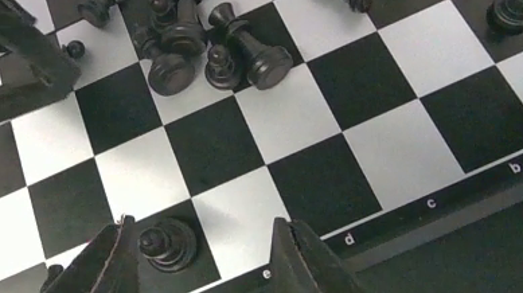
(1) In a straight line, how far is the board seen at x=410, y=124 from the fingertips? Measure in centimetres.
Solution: 12.9 centimetres
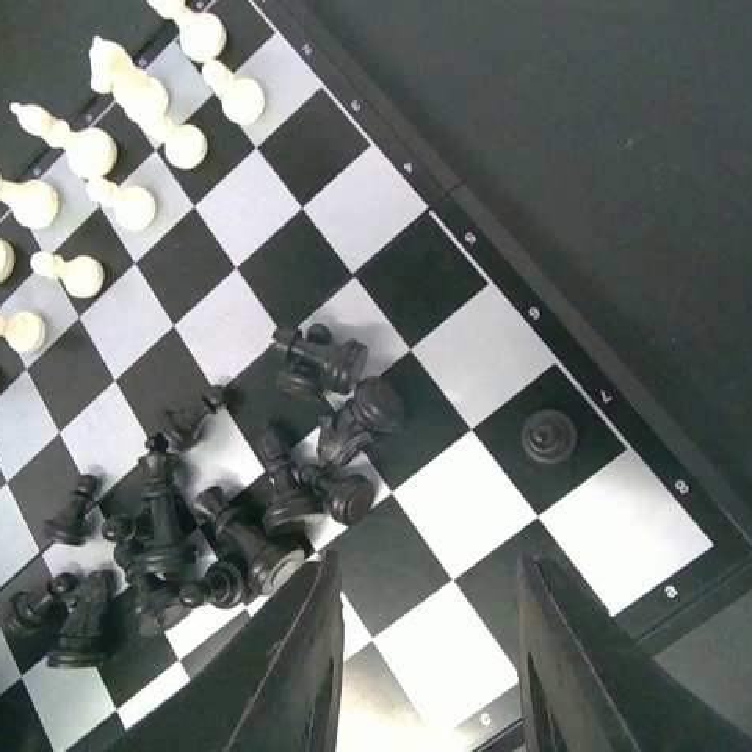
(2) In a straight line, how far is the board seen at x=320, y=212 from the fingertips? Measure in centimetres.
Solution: 14.7 centimetres
